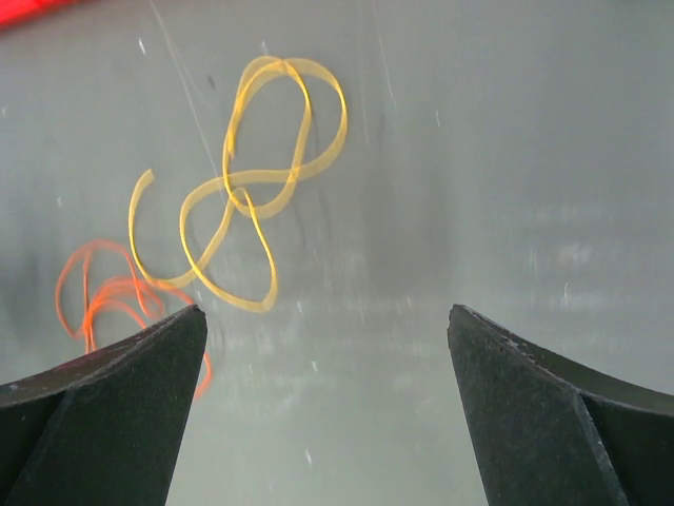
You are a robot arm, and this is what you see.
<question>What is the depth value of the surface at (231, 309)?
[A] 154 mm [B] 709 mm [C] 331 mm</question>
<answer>[C] 331 mm</answer>
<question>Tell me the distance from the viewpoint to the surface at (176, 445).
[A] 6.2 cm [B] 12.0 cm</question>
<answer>[B] 12.0 cm</answer>
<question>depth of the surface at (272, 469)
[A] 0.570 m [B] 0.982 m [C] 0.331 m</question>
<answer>[C] 0.331 m</answer>
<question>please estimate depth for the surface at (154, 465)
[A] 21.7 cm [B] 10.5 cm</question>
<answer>[B] 10.5 cm</answer>
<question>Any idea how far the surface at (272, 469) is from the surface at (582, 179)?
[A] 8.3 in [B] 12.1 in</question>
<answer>[B] 12.1 in</answer>
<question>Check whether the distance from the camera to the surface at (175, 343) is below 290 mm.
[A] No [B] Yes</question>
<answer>[B] Yes</answer>
